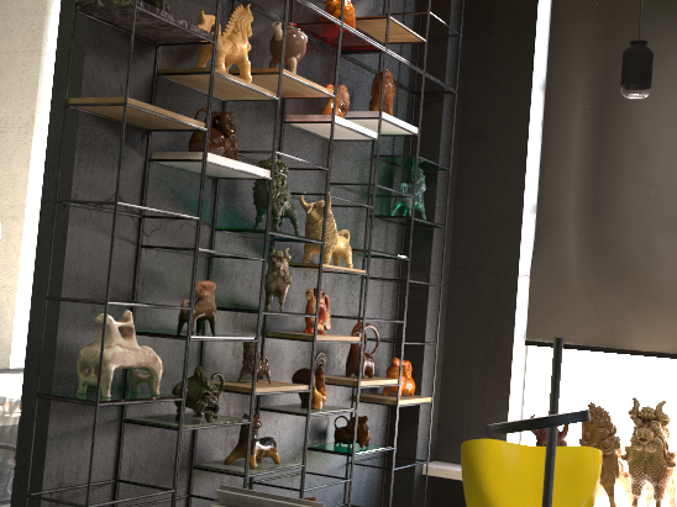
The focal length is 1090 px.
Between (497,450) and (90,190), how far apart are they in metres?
2.22

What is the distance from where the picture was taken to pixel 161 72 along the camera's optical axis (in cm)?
424

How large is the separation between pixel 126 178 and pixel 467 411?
3.10 meters

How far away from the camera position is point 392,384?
5.76 meters

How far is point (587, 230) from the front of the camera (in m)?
6.29

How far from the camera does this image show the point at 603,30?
6.32 m

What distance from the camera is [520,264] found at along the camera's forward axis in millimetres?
6453

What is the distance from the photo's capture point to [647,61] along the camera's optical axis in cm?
441

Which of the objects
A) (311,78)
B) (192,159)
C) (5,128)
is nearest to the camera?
(5,128)

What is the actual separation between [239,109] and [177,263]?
0.79 m

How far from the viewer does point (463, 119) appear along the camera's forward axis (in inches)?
263

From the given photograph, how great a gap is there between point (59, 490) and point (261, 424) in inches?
41.0

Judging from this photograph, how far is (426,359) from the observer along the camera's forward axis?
638cm

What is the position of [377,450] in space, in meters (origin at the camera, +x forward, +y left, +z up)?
(5.62, -0.20, -1.01)

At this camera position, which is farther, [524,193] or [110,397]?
[524,193]

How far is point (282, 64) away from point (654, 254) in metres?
2.61

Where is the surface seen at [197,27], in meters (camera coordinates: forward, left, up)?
(4.02, 0.52, 0.83)

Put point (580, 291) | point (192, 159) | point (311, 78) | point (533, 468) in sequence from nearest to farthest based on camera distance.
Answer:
point (192, 159) < point (533, 468) < point (311, 78) < point (580, 291)

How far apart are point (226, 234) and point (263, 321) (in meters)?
0.53

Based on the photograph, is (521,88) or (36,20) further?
(521,88)

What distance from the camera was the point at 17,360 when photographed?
12.3 ft

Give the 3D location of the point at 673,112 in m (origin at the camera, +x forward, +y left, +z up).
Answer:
(6.09, -1.87, 0.79)
